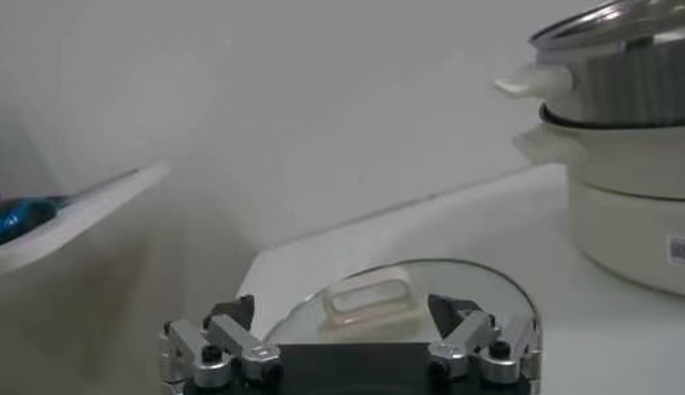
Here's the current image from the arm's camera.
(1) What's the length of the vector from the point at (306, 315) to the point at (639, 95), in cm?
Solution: 38.1
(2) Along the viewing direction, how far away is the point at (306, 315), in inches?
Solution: 20.1
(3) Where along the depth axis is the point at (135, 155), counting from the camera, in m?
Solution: 0.746
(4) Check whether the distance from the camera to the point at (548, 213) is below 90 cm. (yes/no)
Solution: yes
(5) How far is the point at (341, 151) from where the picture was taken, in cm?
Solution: 72.4
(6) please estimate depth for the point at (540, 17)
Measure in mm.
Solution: 653
